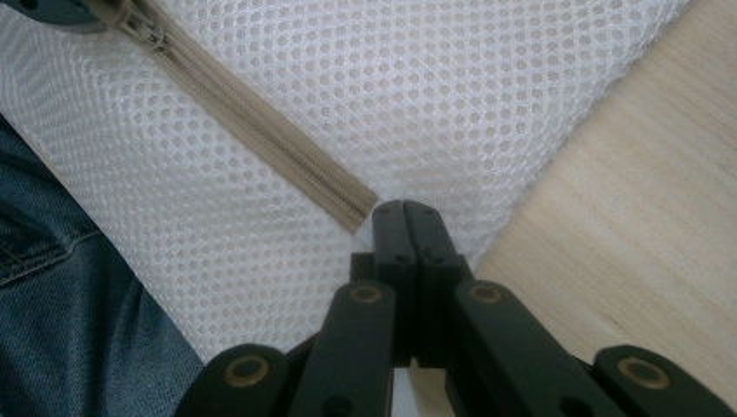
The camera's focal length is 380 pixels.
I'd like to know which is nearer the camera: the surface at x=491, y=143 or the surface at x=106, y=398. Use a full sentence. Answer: Weighing the surface at x=491, y=143 against the surface at x=106, y=398 for camera distance, the nearer is the surface at x=491, y=143.
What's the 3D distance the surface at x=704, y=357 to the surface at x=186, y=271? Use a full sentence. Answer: Measured in 3D, the distance from the surface at x=704, y=357 to the surface at x=186, y=271 is 15.1cm.
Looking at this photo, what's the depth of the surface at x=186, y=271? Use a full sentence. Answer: The surface at x=186, y=271 has a depth from the camera of 12.1cm.
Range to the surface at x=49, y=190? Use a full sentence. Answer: Relative to the camera, the surface at x=49, y=190 sits at a depth of 20.7cm.
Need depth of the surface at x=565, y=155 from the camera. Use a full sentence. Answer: Along the camera's viewing axis, the surface at x=565, y=155 is 10.9cm out.
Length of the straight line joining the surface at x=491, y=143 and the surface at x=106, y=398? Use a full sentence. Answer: The actual distance between the surface at x=491, y=143 and the surface at x=106, y=398 is close to 19.7cm.
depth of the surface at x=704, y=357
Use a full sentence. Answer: From the viewpoint of this photo, the surface at x=704, y=357 is 10.1cm away.
